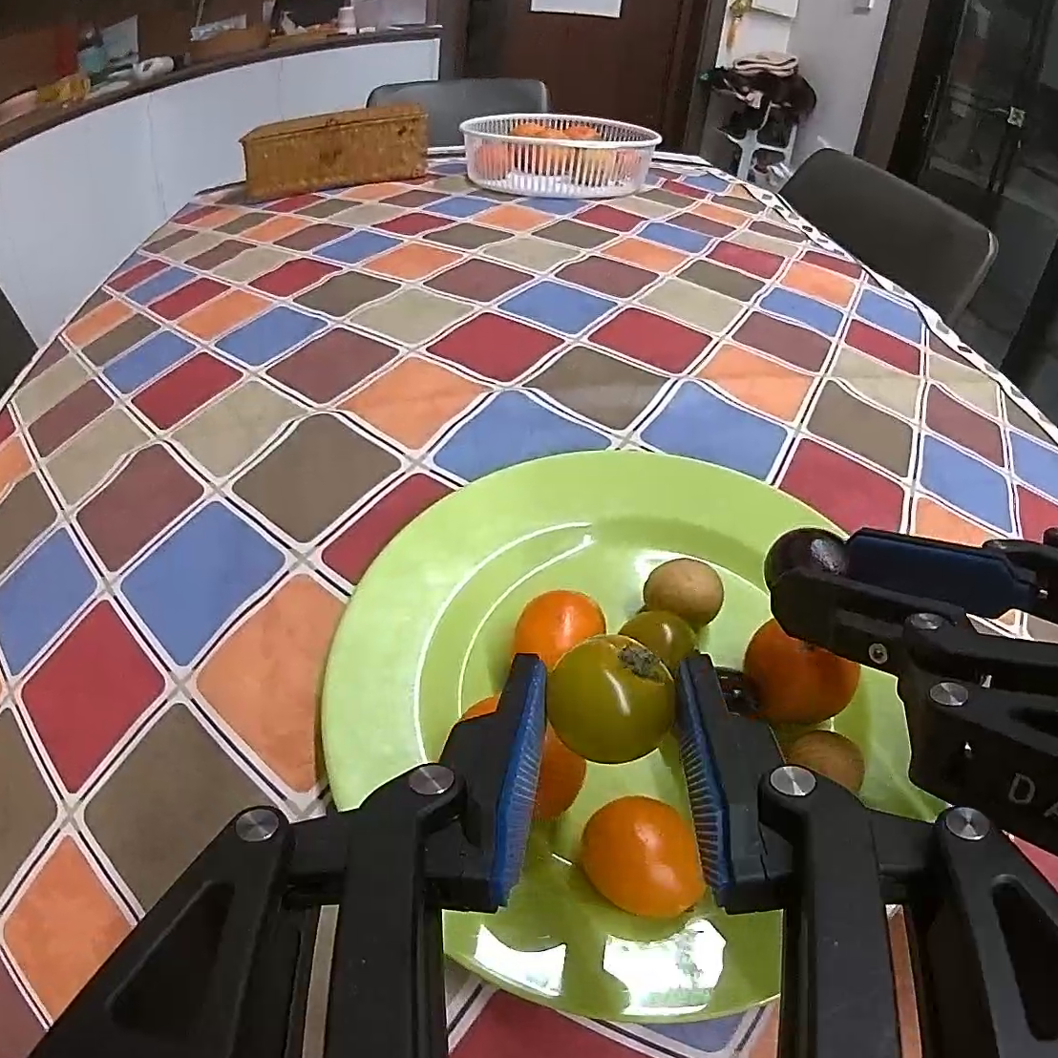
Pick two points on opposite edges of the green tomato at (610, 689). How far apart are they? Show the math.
Physical size ~ 2.7 cm
Opposite edges: (610, 634), (610, 763)
Size in pixels = 763 - 634 = 129 px
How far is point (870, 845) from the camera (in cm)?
6.0
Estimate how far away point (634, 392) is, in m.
0.331
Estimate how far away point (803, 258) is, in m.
0.560
